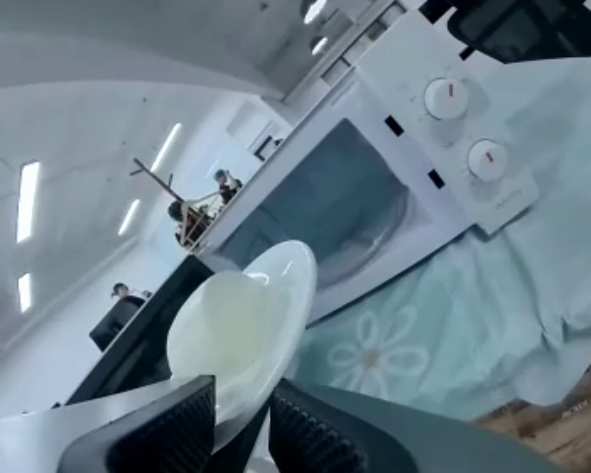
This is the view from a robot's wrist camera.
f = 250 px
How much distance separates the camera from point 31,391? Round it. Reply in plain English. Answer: I'd say 92 in.
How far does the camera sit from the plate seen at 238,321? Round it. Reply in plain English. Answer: Close to 5 in.
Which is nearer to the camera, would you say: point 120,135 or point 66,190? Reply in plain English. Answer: Point 66,190 is closer to the camera.
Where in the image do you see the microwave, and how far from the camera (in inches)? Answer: 363,196, 12 in
